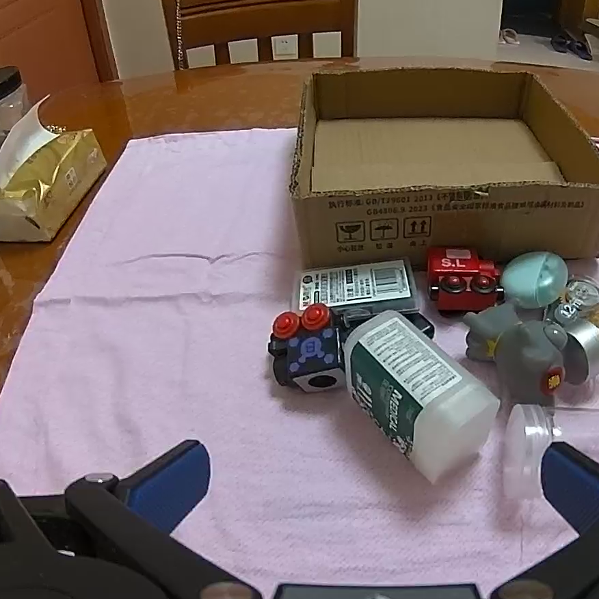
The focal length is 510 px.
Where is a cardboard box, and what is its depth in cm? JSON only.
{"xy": [49, 184], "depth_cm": 40.8}
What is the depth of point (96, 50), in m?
1.79
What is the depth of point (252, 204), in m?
0.45
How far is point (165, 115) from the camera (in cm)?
58.8
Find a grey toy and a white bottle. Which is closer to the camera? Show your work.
Grey toy: pixel (524, 351), depth ≈ 27.9 cm
White bottle: pixel (433, 409), depth ≈ 24.2 cm
Compare the depths: 24.2 < 27.9
Answer: white bottle
